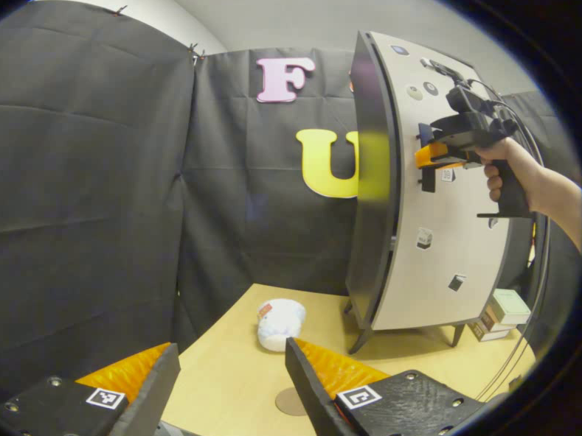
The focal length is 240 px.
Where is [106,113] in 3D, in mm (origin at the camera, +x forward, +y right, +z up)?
(565, -617, 448)

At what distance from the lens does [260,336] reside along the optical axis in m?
0.538

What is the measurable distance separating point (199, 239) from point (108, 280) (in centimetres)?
46.3

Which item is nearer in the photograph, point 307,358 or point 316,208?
point 307,358

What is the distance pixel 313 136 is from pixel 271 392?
39.53 inches

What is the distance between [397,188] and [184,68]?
120.3cm

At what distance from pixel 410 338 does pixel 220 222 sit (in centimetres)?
92.0

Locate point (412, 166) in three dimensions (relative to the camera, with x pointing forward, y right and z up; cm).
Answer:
(43.3, 25.8, 11.8)

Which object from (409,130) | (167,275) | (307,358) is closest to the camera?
(307,358)

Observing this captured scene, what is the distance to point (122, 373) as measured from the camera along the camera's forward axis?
0.072 meters

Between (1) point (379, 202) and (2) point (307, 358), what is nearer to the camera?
(2) point (307, 358)

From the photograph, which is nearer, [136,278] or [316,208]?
[136,278]

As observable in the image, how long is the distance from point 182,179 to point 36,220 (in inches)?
26.71

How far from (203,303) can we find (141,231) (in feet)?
1.776

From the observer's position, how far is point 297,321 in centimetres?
57.8

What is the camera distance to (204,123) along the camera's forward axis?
97.8 cm

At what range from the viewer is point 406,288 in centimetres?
46.7

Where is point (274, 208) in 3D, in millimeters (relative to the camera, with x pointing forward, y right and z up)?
(986, -67, 47)

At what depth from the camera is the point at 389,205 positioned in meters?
0.462

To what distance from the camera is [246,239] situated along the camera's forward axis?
1007mm

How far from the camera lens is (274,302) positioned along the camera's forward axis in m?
0.621

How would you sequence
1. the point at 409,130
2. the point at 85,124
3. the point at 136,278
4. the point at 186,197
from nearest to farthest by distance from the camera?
the point at 409,130, the point at 85,124, the point at 136,278, the point at 186,197

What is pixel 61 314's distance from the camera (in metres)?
0.397
